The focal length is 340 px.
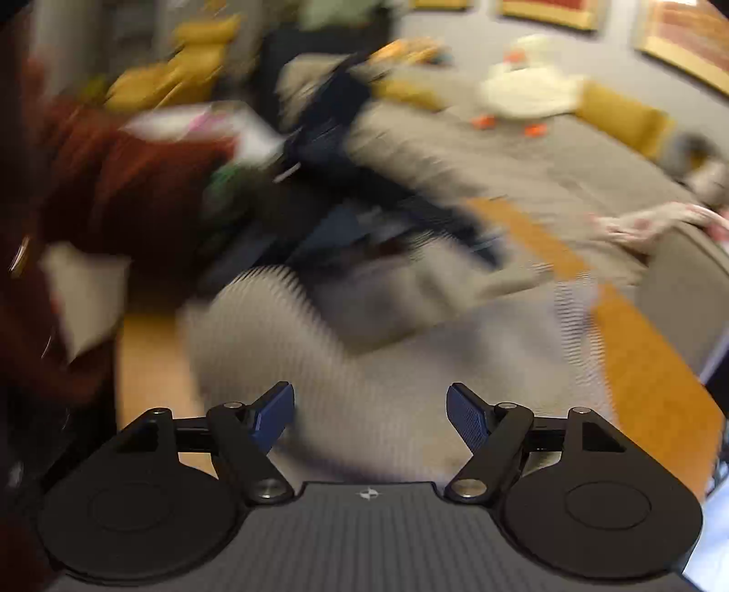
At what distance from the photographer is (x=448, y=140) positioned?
3.795ft

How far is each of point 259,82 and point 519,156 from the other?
191.1 centimetres

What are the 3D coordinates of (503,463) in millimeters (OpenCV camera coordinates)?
(29, 33, 63)

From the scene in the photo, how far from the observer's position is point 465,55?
165.0cm

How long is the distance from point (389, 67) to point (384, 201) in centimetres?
239.1

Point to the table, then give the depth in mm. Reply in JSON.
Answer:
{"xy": [647, 378], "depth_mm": 289}

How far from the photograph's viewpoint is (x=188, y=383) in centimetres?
19.6

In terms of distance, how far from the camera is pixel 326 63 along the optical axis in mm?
1823

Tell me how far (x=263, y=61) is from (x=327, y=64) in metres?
0.512

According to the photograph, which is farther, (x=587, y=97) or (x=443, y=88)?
(x=443, y=88)

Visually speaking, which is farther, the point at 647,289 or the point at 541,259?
the point at 647,289

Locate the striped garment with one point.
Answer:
[387,364]

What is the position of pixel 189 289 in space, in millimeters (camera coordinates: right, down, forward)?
(-149, -16, 255)

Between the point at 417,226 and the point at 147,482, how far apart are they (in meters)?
0.212

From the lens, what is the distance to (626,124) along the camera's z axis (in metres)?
0.959

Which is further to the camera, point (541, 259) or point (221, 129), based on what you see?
point (221, 129)

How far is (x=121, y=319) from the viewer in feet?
0.706

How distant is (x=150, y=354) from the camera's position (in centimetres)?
20.2

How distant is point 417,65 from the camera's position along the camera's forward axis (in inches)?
70.68
